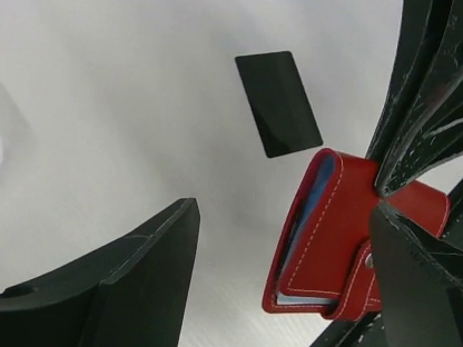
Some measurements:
For a time-of-flight sensor at the lens, would the thin black rectangular card @ 286,124 or the red folding wallet return its echo later? Answer the thin black rectangular card @ 286,124 or the red folding wallet.
The thin black rectangular card
At a constant speed, which of the red folding wallet or the thin black rectangular card @ 286,124 would the camera reach sooner if heading straight for it?
The red folding wallet
In top-left-origin pixel coordinates, would checking whether the y of the red folding wallet exceeds the y of the thin black rectangular card @ 286,124 return true?
Yes
